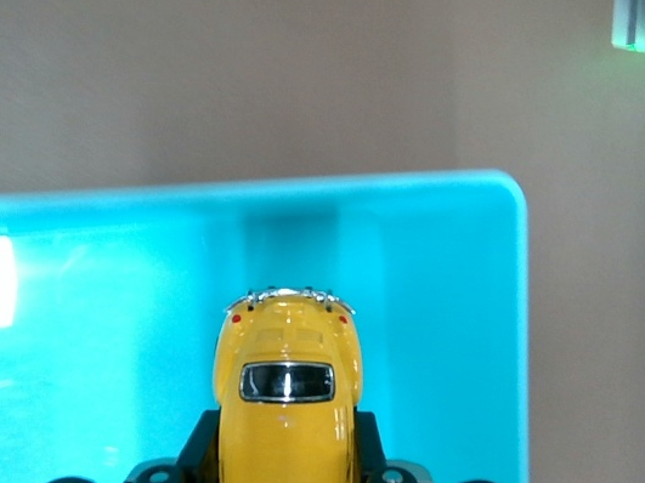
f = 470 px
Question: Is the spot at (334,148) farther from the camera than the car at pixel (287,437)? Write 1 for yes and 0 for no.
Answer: 1

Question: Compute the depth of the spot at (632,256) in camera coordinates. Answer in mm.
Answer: Depth: 333 mm.

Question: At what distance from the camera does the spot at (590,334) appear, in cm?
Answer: The camera is 32.3 cm from the spot at (590,334).

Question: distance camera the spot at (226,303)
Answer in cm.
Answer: It's about 22.9 cm away.

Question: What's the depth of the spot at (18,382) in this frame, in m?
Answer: It's 0.201 m away.

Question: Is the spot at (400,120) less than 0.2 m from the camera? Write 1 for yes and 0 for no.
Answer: 0

